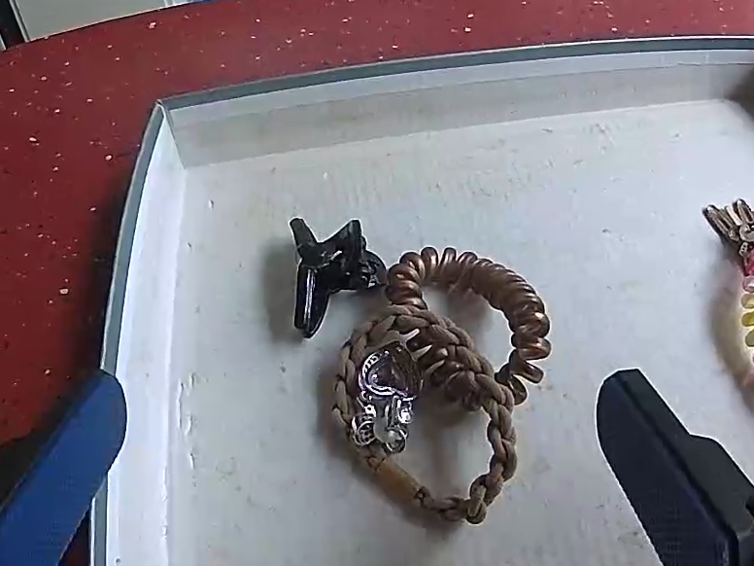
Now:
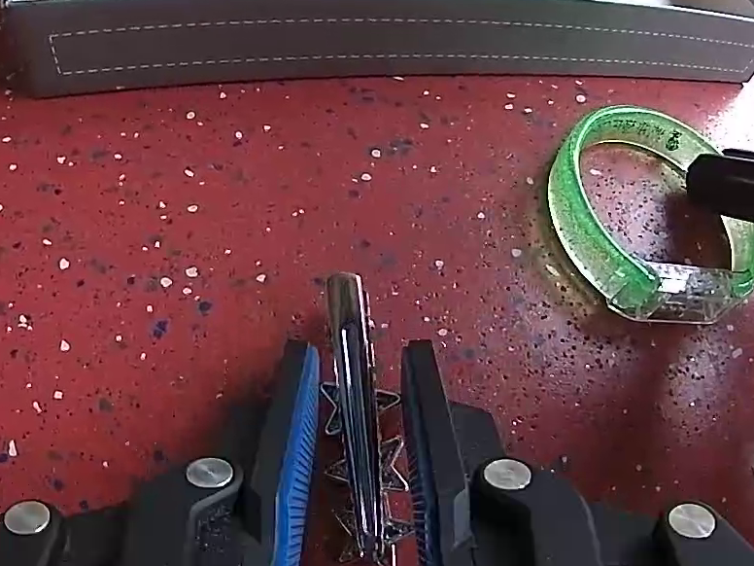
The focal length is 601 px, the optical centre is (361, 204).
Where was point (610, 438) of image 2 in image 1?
out of view
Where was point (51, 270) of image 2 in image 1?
out of view
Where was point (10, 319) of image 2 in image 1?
out of view
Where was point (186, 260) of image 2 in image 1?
out of view
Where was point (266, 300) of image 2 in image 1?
out of view
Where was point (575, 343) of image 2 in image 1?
out of view
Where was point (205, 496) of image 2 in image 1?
on the gripper
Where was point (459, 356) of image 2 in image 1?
out of view
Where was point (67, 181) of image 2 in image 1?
out of view
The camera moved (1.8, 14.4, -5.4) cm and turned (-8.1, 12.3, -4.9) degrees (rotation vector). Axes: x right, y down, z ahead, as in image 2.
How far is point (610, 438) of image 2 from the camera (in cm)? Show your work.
In image 1: out of view, so can't triangulate
Depth: about 13.1 cm
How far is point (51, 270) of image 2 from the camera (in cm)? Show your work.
In image 1: out of view, so can't triangulate
Depth: about 13.5 cm
